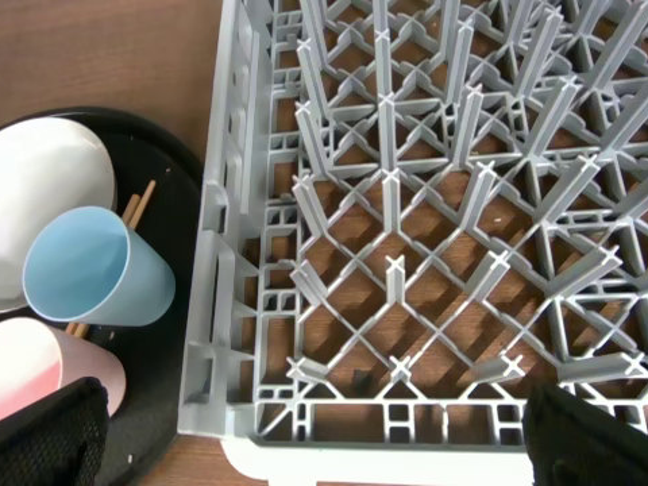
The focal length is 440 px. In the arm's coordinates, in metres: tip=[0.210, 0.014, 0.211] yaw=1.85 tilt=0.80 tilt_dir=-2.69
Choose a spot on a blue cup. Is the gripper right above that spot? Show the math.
Blue cup: pixel (99, 281)
Going straight down, the gripper lands at: (367, 405)
Error right in the image ≈ -0.195 m
Error up in the image ≈ 0.084 m
Image right, in the arm's axes = (cos(yaw), sin(yaw)) = (cos(1.85), sin(1.85)) = (-0.276, 0.961)
Image up, in the arm's axes = (-sin(yaw), cos(yaw)) = (-0.961, -0.276)
Move = error right * image right + error up * image up = -0.195 * (-0.276, 0.961) + 0.084 * (-0.961, -0.276) = (-0.027, -0.211) m
Target = tip + move = (0.210, 0.014) + (-0.027, -0.211) = (0.183, -0.197) m
Distance to move = sqrt((-0.027)^2 + (-0.211)^2) = 0.213 m
Lined up (within 0.02 m)? 0.213 >= 0.02, so no
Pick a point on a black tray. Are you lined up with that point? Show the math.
Black tray: pixel (150, 155)
Going straight down, the gripper lands at: (367, 405)
Error right in the image ≈ -0.191 m
Error up in the image ≈ 0.212 m
Image right, in the arm's axes = (cos(yaw), sin(yaw)) = (cos(1.85), sin(1.85)) = (-0.276, 0.961)
Image up, in the arm's axes = (-sin(yaw), cos(yaw)) = (-0.961, -0.276)
Move = error right * image right + error up * image up = -0.191 * (-0.276, 0.961) + 0.212 * (-0.961, -0.276) = (-0.151, -0.242) m
Target = tip + move = (0.210, 0.014) + (-0.151, -0.242) = (0.059, -0.228) m
Distance to move = sqrt((-0.151)^2 + (-0.242)^2) = 0.285 m
Lined up (within 0.02 m)? 0.285 >= 0.02, so no
